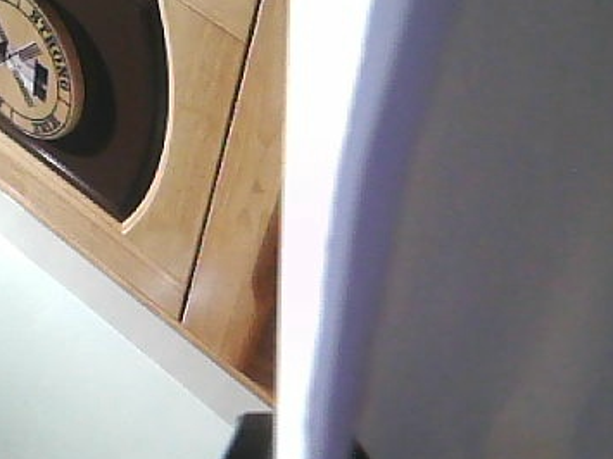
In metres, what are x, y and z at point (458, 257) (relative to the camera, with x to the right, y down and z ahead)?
(0.059, 0.011, 0.334)

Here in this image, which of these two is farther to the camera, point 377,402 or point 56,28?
point 56,28

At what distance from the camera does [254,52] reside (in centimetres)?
67.9

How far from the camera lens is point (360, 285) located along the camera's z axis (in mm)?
195

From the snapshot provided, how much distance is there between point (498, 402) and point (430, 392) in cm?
2.8

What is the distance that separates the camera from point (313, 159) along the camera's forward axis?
0.319 feet

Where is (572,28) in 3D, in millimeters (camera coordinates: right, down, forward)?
(99, -75, 324)

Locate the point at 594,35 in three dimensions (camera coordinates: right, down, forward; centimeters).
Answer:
(10.6, -7.1, 32.1)

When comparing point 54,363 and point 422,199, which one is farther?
point 54,363

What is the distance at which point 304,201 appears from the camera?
102mm

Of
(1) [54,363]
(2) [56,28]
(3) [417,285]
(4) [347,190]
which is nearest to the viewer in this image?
(4) [347,190]

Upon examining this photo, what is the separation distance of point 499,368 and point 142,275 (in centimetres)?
62.1

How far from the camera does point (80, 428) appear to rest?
117.1 cm

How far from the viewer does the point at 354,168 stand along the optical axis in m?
0.099

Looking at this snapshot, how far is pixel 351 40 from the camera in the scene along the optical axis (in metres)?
0.209

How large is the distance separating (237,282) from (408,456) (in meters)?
0.465

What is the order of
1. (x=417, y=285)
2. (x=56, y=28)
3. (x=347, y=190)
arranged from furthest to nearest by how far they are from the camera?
(x=56, y=28) → (x=417, y=285) → (x=347, y=190)

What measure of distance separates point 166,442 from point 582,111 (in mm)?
832

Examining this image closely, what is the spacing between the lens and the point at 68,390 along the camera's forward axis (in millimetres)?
1136

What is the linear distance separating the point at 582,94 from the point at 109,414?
2.961 feet

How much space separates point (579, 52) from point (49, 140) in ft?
2.228

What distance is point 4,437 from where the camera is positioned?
1.341m

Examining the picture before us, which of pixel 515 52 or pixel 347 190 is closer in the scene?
pixel 347 190
